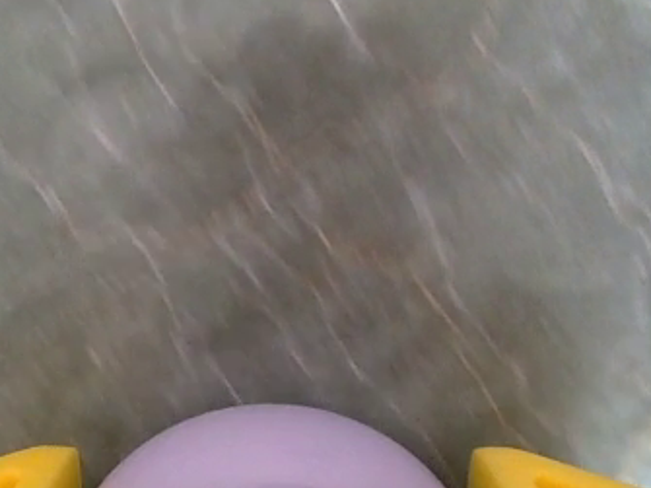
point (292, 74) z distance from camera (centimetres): 9
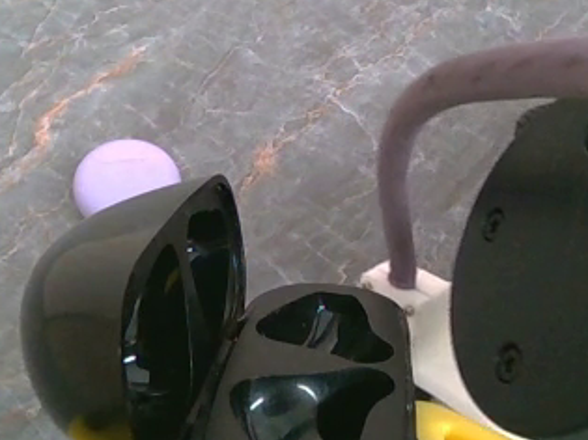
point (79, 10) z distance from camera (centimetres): 43
